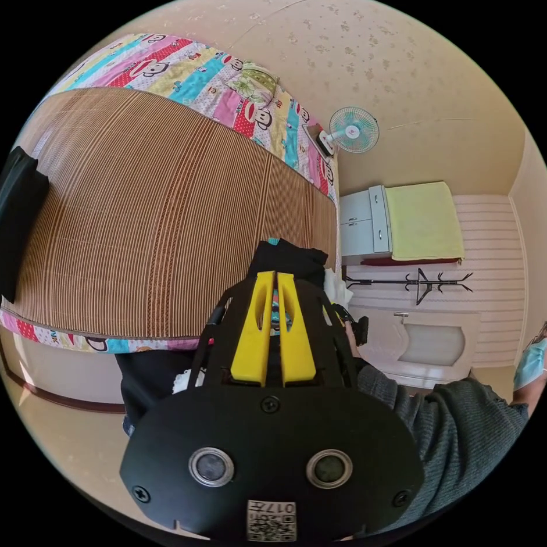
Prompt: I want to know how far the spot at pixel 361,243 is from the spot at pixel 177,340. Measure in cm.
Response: About 189.1 cm

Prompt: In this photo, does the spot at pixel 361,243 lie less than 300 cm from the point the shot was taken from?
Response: Yes

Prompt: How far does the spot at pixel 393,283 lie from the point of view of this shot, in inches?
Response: About 66.3 in

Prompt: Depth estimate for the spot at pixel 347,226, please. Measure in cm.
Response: About 184.3 cm

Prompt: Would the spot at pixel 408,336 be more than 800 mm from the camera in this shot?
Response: Yes

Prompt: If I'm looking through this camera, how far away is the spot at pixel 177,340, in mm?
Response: About 370 mm

